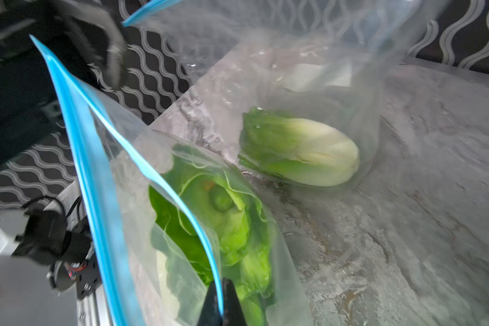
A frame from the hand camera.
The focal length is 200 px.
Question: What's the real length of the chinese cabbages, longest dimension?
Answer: approximately 17.9 cm

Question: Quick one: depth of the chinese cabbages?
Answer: approximately 29.3 cm

